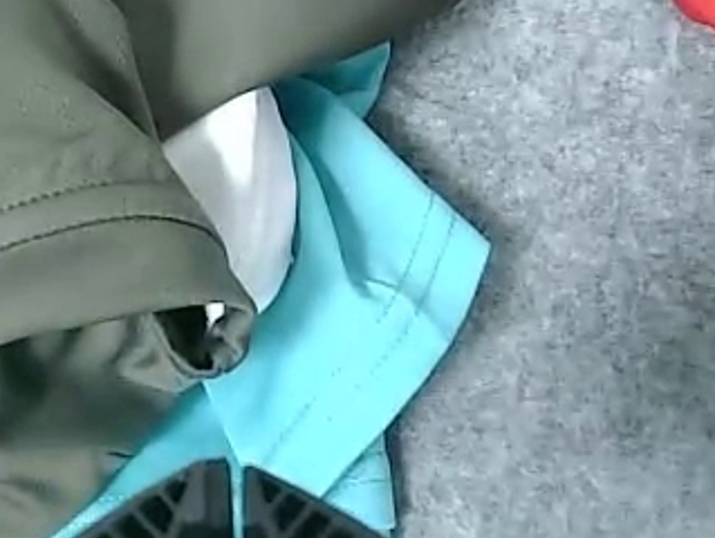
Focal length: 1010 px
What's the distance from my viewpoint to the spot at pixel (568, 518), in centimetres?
25.1 centimetres
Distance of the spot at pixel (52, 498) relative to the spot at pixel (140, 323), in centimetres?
5.2 centimetres
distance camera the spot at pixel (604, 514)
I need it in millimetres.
250 millimetres
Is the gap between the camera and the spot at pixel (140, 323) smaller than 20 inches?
yes
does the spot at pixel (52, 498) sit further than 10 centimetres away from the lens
yes
